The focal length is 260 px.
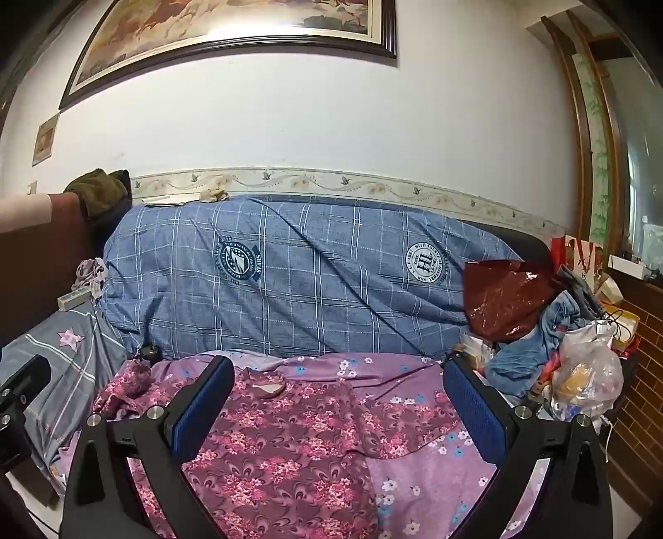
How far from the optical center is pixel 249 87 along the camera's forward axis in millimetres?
757

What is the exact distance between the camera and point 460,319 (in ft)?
2.42

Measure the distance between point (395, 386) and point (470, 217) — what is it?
840 millimetres

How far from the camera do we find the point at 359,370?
0.61m

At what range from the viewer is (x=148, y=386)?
460 millimetres

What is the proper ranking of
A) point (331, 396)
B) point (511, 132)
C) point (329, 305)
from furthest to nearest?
point (511, 132)
point (329, 305)
point (331, 396)

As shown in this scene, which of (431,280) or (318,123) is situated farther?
(318,123)

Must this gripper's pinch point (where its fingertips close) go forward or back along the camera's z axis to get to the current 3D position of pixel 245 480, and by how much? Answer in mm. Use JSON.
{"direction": "forward", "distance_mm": 177}

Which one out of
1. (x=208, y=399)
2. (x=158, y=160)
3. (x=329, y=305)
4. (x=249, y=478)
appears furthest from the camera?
(x=158, y=160)

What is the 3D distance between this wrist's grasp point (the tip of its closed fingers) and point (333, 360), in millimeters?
531

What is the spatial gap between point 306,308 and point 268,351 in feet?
0.52

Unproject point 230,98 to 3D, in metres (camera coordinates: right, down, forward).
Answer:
(-0.424, -0.742, 0.758)

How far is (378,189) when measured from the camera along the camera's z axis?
942 millimetres

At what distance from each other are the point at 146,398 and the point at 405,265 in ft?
2.54

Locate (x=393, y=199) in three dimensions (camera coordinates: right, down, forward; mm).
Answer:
(225, -337, 958)

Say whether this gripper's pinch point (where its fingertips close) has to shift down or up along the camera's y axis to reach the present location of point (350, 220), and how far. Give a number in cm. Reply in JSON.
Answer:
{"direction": "up", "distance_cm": 22.5}

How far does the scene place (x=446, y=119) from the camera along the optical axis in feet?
2.94

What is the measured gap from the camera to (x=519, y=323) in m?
0.61

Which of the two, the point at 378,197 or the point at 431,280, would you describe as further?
the point at 378,197

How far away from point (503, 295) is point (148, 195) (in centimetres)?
134.8

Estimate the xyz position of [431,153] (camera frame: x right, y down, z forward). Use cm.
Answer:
(40.3, -55.5, 93.3)

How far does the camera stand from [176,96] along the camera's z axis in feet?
2.31

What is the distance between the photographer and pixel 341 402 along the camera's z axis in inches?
19.11

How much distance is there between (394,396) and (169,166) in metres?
1.12

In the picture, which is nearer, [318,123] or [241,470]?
[241,470]

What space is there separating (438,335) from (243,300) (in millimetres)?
573

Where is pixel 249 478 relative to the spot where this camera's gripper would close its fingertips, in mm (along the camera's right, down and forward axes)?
(-144, 283, 183)
